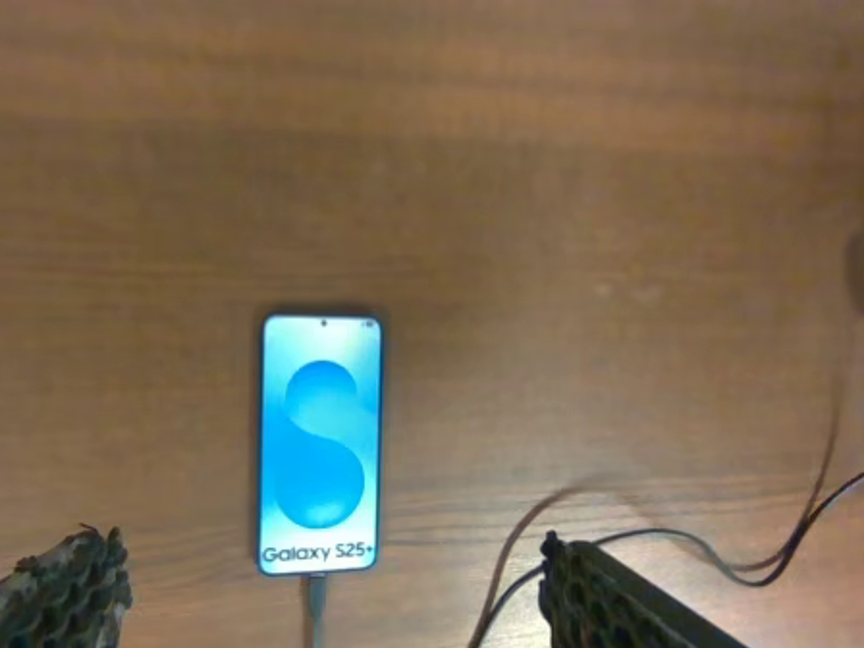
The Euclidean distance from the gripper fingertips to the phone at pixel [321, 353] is 29 centimeters.
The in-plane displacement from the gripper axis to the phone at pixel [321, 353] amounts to 2 centimeters left and 10 centimeters down.
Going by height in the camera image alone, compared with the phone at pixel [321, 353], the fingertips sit lower.
